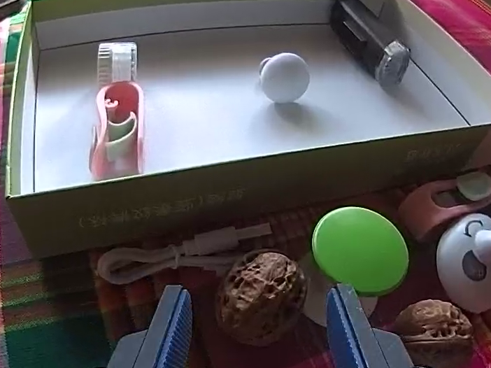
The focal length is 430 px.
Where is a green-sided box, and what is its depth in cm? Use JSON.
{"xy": [188, 210], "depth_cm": 14.9}
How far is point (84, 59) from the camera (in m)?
0.22
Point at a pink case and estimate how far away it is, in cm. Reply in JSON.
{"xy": [118, 131], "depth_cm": 17.3}
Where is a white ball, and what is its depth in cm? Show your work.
Position in the image: (284, 77)
Opposite edges: (278, 54), (290, 103)
Span in the image = √((290 - 278)² + (103 - 54)²) = 50 px
Real span ≈ 2.5 cm
Depth = focal length · real span / span in the image = 430 · 2.5 / 50 = 21.5 cm
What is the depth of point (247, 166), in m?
0.14
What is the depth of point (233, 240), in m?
0.14
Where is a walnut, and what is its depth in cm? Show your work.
Position in the image: (261, 296)
Opposite edges: (235, 340), (285, 255)
Span in the image = √((285 - 235)² + (340 - 255)²) = 99 px
Real span ≈ 3.0 cm
Depth = focal length · real span / span in the image = 430 · 3.0 / 99 = 13.0 cm
